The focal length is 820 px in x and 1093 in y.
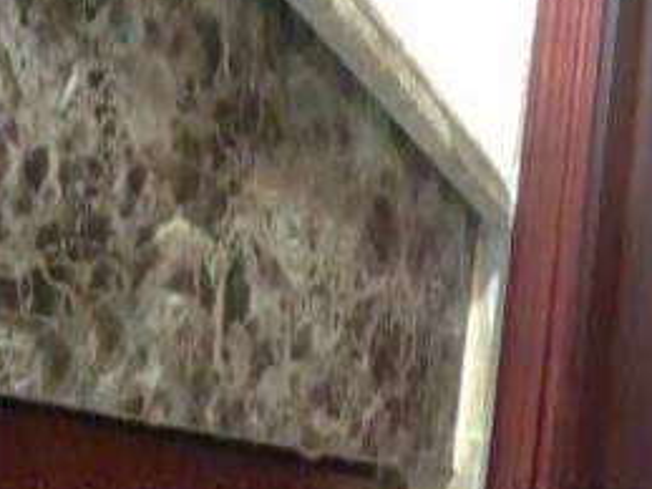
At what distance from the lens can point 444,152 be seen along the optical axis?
1.980ft

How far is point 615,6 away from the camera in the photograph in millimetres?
714

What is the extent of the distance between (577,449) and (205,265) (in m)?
0.395

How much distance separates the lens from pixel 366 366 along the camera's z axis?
56.7cm

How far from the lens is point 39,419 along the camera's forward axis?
1.281 feet

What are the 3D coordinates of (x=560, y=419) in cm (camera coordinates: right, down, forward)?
(20.0, 11.1, 66.2)

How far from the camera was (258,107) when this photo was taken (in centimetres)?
45.6

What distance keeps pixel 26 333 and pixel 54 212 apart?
0.038 meters

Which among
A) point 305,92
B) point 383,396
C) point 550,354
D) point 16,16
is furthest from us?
point 550,354

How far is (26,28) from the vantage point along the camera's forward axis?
338mm

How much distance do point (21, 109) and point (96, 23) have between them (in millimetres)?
46

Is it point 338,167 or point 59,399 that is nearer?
point 59,399

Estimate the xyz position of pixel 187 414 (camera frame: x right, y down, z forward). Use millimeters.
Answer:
(-66, 64, 420)

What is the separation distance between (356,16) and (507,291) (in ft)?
0.967

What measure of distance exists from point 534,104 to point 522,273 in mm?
116

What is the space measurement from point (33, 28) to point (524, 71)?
497 millimetres

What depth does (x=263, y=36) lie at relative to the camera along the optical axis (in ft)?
1.502

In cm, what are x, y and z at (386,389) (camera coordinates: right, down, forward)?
(4.7, 8.0, 59.4)

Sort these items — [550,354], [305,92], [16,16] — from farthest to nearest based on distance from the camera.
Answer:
[550,354] > [305,92] > [16,16]

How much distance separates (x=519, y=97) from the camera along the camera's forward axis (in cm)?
73.4

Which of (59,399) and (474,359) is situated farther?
(474,359)

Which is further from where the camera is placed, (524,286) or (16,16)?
(524,286)

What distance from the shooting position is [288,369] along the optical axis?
491mm
